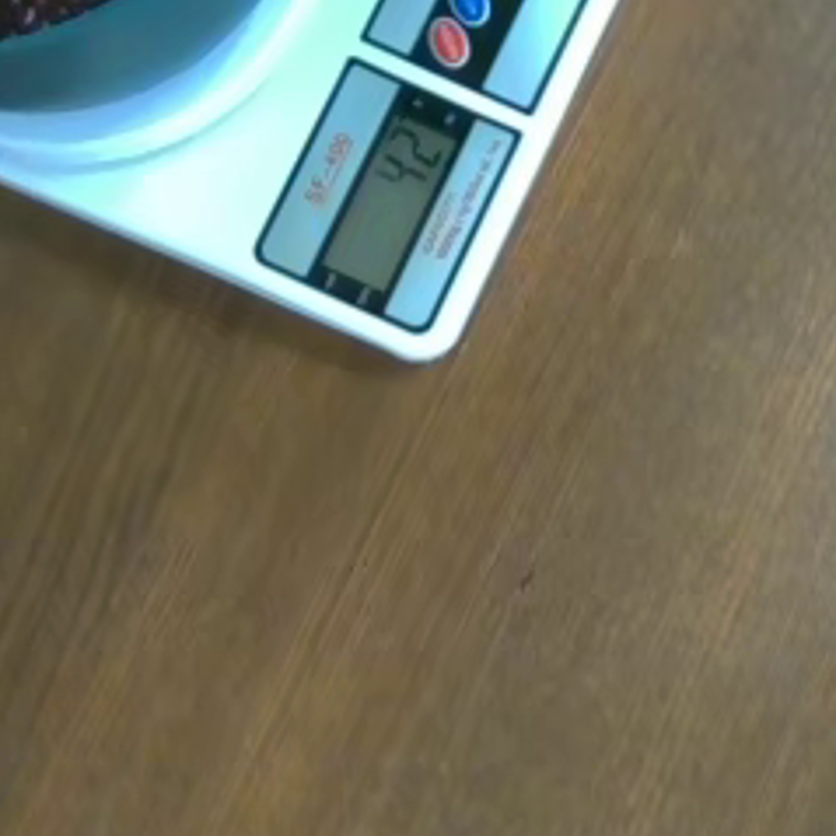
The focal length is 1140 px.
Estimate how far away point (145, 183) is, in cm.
33.1
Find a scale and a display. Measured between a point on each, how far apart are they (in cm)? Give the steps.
Scale: at (320, 166), depth: about 33.0 cm
Display: at (414, 159), depth: about 33.1 cm
Difference across the image: about 2.8 cm
Depth difference = 33.1 - 33.0 = 0.1 cm
Straight-line distance = sqrt(difference across the image^2 + depth difference^2) = sqrt(2.8^2 + 0.1^2) = 2.8 cm
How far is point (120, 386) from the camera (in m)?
0.346
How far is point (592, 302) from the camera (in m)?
0.340
